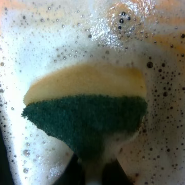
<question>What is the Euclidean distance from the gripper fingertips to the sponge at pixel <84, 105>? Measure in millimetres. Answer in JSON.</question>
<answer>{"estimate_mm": 39}</answer>
